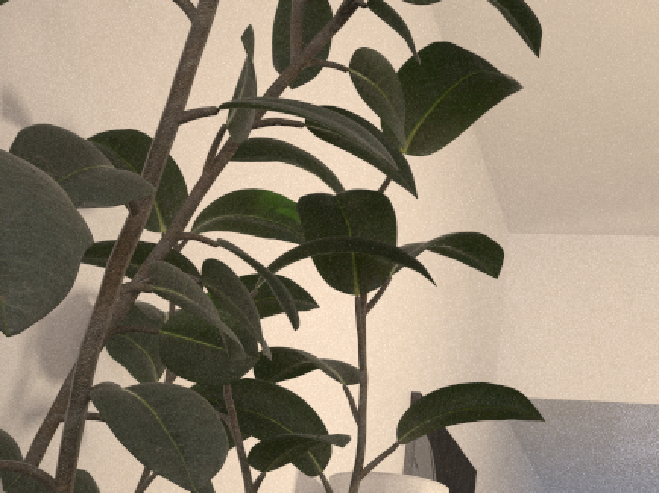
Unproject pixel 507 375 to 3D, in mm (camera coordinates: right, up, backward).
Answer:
(834, -600, -6232)

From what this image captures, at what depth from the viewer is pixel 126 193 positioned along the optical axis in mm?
909

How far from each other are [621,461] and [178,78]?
21.3ft

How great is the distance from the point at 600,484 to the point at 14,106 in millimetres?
6318

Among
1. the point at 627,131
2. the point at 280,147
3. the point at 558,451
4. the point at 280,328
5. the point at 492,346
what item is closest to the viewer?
the point at 280,147

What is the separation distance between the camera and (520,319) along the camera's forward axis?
6322 millimetres

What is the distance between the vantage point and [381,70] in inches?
64.2

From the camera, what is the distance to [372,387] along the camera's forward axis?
4.04m

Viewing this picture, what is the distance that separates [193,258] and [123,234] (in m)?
1.65

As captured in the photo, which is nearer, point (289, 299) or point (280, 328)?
point (289, 299)

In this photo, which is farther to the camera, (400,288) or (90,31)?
(400,288)

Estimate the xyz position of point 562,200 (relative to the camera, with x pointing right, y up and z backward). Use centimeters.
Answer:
(105, 20, -607)

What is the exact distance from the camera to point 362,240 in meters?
1.64

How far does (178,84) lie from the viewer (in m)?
1.05

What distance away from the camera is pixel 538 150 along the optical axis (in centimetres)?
563

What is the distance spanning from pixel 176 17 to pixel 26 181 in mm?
2117

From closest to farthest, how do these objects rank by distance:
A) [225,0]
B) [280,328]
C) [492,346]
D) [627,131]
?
[225,0]
[280,328]
[627,131]
[492,346]

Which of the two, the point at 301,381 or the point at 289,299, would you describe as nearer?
the point at 289,299

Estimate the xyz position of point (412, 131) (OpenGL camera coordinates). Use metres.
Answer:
(0.11, 0.15, -1.80)

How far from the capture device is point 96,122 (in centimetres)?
228

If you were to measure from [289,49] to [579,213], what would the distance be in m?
4.65

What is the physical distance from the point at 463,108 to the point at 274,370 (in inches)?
18.2

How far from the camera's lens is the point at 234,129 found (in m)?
1.43
